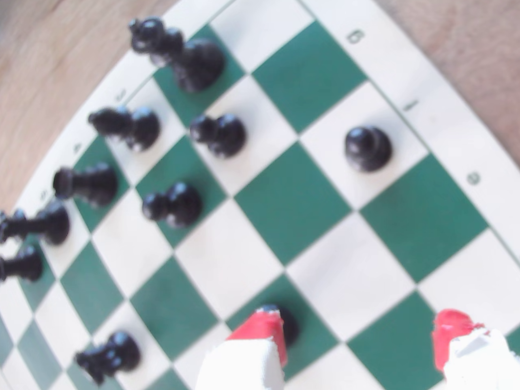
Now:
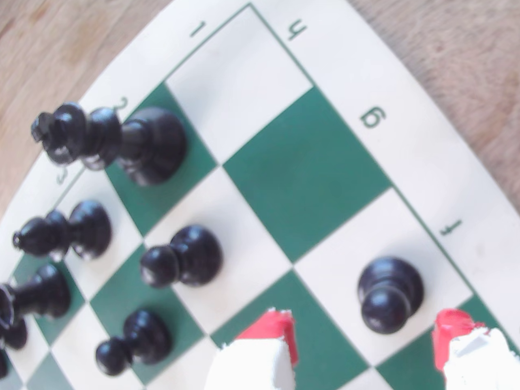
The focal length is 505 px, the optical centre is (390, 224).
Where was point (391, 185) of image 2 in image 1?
[368, 79]
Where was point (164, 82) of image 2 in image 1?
[209, 23]
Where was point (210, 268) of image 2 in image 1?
[236, 144]
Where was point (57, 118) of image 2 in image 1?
[143, 25]
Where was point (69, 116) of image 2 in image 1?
[153, 24]
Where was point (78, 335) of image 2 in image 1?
[119, 218]
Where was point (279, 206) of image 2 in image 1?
[290, 97]
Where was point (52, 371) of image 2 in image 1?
[90, 258]
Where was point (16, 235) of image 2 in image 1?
[91, 115]
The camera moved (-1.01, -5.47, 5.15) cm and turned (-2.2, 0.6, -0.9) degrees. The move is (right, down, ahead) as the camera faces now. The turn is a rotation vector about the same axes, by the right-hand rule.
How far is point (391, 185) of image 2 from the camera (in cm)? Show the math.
Match in image 1: (368, 79)
Lens distortion: too large to triangulate
Estimated depth ≈ 13.9 cm
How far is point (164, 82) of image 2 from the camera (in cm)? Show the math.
Match in image 1: (209, 23)
Lens distortion: too large to triangulate
Estimated depth ≈ 14.2 cm
